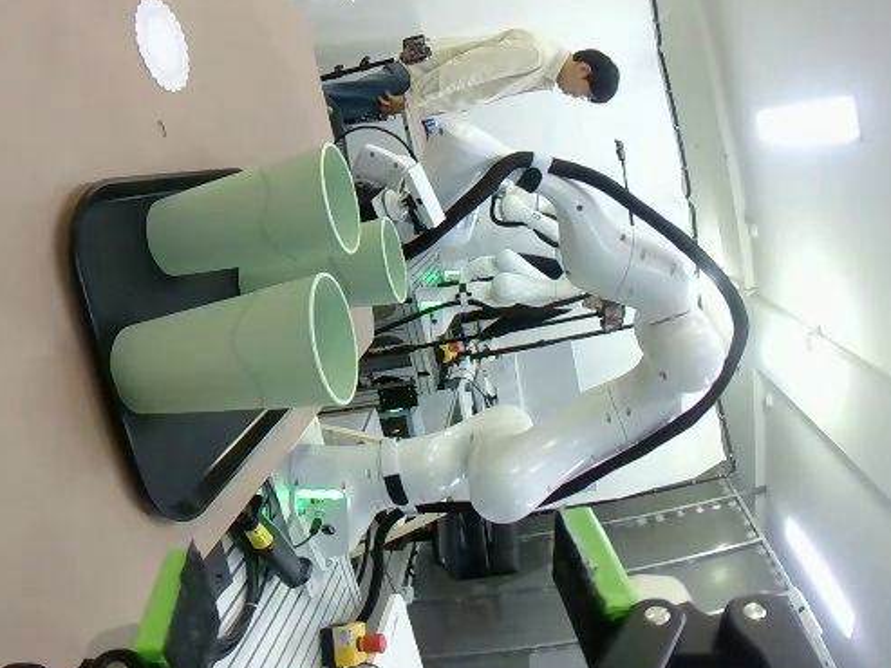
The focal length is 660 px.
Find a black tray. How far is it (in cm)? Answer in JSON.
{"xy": [183, 457], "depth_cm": 49.4}
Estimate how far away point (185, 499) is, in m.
0.48
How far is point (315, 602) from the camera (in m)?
1.00
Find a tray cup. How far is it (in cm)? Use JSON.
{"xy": [275, 345], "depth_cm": 38.1}
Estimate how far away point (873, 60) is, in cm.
207.8
